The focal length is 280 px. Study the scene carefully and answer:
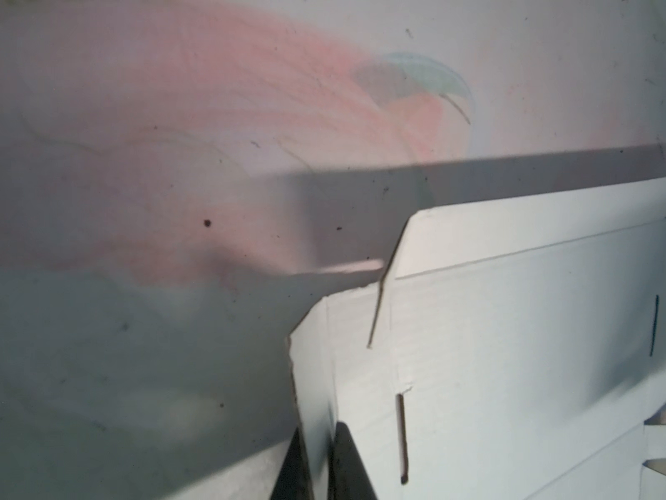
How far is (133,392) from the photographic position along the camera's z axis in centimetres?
7.7

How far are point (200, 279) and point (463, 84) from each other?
0.411 feet

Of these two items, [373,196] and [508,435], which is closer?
[373,196]

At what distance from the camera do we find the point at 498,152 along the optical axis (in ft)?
0.438

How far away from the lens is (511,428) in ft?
0.456

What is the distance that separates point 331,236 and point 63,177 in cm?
7.7

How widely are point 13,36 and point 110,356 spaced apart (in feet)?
0.255

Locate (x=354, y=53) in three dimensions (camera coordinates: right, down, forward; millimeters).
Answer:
(7, -64, 104)

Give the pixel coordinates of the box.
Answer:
(513, 346)

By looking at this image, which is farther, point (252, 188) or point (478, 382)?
point (478, 382)

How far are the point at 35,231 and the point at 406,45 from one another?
0.429 feet

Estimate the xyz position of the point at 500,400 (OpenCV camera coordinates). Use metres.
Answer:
(0.080, 0.068, 0.134)

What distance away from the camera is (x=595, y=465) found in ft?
0.574

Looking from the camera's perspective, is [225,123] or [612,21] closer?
[225,123]

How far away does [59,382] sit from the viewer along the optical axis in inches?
2.77

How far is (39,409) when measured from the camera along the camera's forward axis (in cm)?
6.9

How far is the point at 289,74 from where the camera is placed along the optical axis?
0.312 ft

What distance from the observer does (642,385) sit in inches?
7.53
